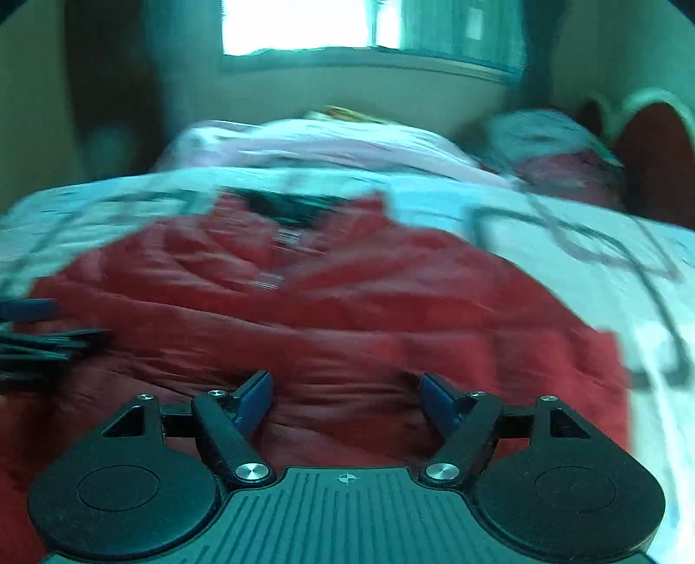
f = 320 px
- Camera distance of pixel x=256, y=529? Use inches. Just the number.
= 1.6
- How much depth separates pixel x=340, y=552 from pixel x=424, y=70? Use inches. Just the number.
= 48.3
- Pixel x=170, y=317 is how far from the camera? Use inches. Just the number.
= 7.2
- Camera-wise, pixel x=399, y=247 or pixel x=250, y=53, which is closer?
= pixel x=399, y=247
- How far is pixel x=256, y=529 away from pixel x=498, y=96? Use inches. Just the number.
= 71.4
